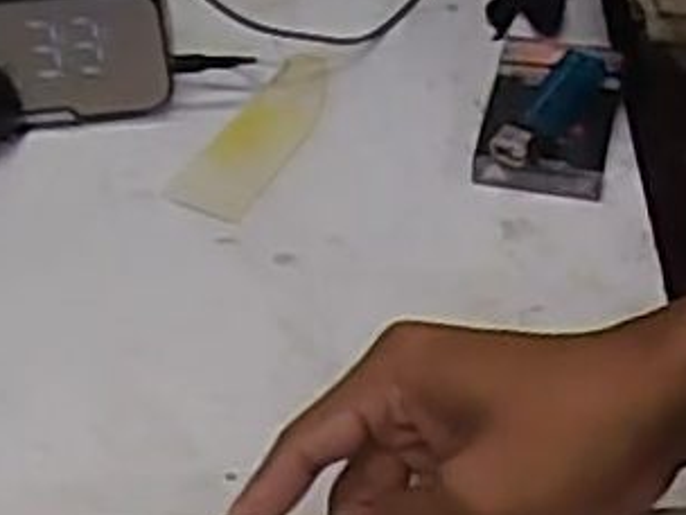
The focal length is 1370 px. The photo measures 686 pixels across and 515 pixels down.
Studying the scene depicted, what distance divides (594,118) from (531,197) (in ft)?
0.210

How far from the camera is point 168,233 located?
2.052 ft

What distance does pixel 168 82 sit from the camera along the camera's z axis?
2.219 ft

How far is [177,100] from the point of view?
0.686 meters

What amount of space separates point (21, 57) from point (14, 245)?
104 mm

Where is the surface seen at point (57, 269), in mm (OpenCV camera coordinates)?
(-123, 4, 606)

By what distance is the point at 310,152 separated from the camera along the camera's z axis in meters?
0.666

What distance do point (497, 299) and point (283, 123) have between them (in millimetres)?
155

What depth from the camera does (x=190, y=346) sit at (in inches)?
22.71

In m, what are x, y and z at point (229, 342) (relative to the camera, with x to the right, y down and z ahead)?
(-0.047, 0.034, 0.578)

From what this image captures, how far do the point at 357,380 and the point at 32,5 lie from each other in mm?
304

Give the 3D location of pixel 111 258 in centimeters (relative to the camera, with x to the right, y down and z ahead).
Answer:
(-10.1, 0.0, 61.1)

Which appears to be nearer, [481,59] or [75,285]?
[75,285]

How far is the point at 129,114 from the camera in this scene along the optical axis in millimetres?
683

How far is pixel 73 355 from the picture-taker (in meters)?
0.574

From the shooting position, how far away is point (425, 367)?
41.5 centimetres

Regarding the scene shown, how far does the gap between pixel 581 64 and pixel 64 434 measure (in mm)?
299

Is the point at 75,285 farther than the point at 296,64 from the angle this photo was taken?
No

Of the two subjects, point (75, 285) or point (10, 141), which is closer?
point (75, 285)

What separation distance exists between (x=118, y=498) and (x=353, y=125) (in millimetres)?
229

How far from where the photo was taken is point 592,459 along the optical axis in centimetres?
39.2
